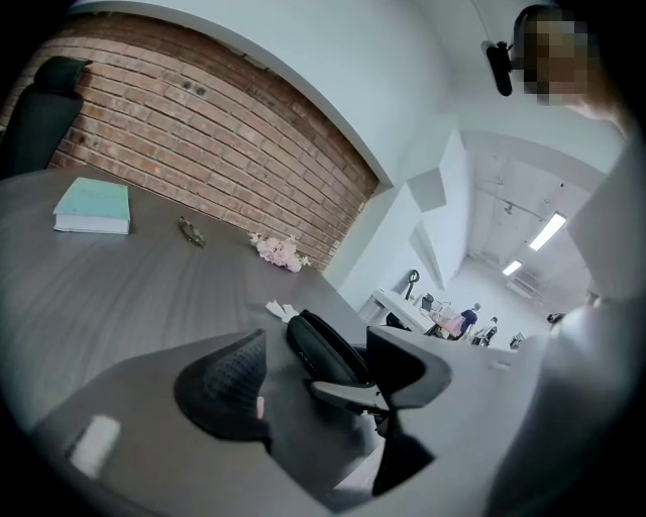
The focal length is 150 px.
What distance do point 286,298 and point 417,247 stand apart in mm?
2006

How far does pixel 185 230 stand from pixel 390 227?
1.029 m

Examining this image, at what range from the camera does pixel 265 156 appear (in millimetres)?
575

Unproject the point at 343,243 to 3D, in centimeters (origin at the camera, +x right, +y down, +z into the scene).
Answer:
(16.4, -8.5, 102.9)

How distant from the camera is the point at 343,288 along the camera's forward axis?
0.971 m

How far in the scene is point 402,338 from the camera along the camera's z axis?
2.55 inches

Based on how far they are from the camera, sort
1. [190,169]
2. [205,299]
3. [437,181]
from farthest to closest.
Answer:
[437,181] > [190,169] > [205,299]

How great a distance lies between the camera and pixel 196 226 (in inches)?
16.38

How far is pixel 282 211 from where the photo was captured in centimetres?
73.6

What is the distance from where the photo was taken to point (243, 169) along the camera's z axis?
1.823 ft

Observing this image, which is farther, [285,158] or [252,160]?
[285,158]

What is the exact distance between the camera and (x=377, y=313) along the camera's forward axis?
1.961 metres

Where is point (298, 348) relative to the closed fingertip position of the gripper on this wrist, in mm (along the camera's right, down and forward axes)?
(-43, 98, 115)

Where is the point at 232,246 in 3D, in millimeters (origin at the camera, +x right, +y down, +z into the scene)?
(-283, -31, 457)

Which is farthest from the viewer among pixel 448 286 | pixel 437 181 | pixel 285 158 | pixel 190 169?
pixel 448 286

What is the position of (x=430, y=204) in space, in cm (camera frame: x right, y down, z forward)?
(83.7, -39.2, 97.2)

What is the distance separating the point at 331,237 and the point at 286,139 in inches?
24.13

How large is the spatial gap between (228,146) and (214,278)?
545 mm

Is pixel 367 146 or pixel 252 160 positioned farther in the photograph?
pixel 367 146

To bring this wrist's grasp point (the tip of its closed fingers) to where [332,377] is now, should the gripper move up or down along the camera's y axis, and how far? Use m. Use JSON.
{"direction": "down", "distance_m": 0.111}

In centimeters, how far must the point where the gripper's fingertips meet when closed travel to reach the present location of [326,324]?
15.5

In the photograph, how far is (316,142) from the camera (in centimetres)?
64.9

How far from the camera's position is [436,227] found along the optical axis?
4.949 feet

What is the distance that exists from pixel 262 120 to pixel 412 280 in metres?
2.385

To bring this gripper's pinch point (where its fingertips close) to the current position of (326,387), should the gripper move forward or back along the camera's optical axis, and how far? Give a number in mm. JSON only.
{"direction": "forward", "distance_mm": 48}

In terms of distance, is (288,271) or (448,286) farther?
(448,286)

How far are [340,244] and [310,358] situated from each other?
0.887 metres
